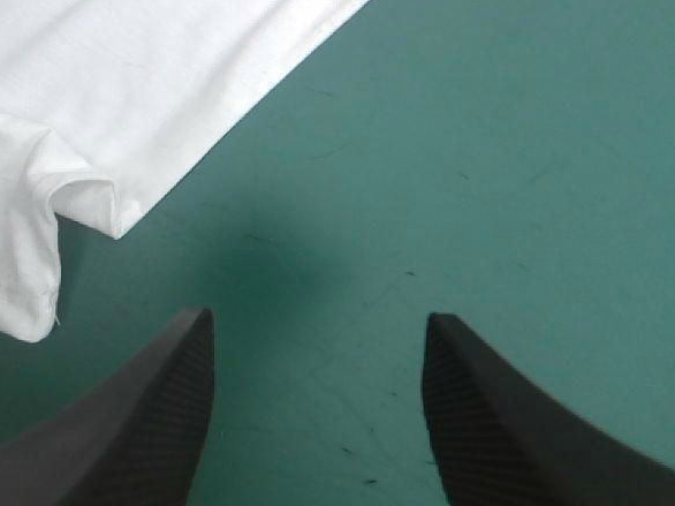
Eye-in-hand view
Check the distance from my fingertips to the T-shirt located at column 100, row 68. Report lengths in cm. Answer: 20.3 centimeters.
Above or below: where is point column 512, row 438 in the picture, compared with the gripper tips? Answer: Below.
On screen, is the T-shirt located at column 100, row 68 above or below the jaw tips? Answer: Above.
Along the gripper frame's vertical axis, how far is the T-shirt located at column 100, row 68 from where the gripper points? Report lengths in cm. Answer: Up 3.7 centimeters.
